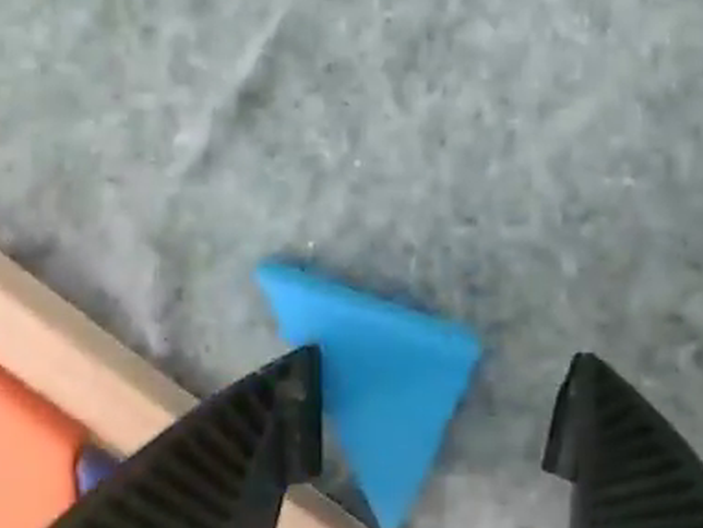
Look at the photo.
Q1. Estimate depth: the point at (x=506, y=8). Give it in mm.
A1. About 117 mm from the camera.

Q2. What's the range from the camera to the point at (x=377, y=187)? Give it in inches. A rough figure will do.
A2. 5 in.

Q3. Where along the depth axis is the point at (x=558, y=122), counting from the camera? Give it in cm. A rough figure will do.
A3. About 12 cm from the camera.

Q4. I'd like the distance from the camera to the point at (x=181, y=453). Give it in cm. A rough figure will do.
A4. I'd say 10 cm.

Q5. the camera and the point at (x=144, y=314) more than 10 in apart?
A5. No

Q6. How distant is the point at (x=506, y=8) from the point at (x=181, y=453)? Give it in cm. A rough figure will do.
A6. Roughly 7 cm in a straight line.

